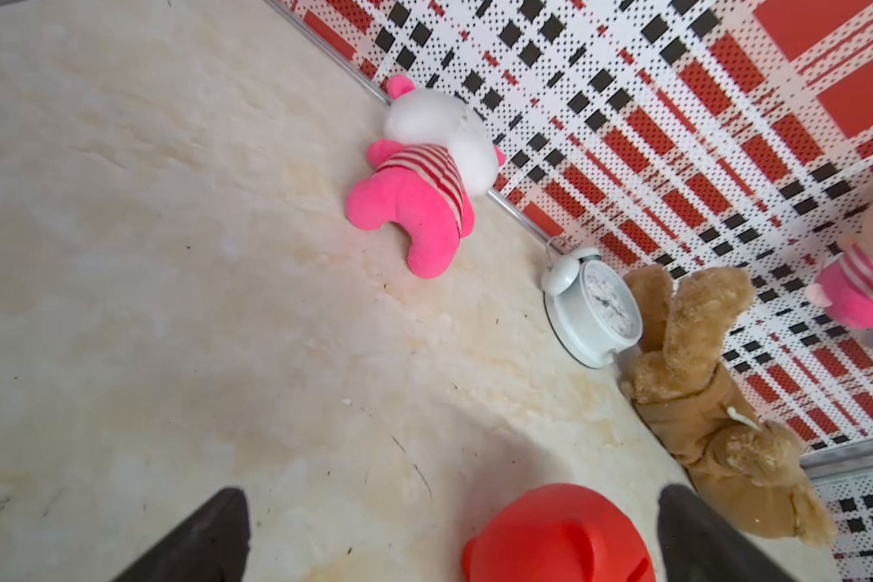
Right now, the white alarm clock at pixel 593,314 is 39.9 centimeters from the gripper tips.
The approach-axis offset between the TCP and the brown plush dog at pixel 737,452 is 23.1 centimeters.
To line the gripper up with the red pig at pixel 560,574, it should move 6.0 centimeters to the right and 15.7 centimeters down.
To reach the brown plush dog at pixel 737,452, the hand has to go right.
Projected onto the approach axis, the distance from the fingertips to the red pig at pixel 560,574 comes to 7.5 centimeters.
